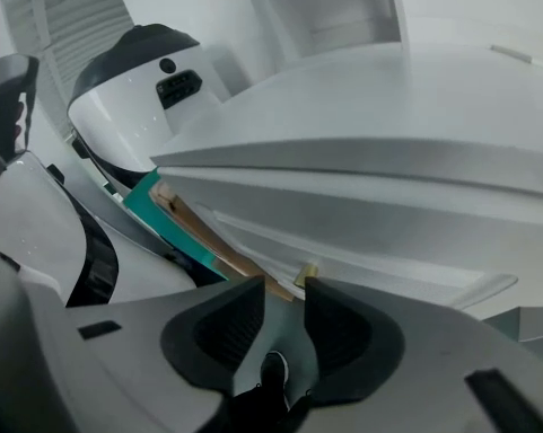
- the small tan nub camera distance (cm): 16.1
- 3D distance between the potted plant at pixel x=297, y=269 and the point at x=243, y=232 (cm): potted plant not found
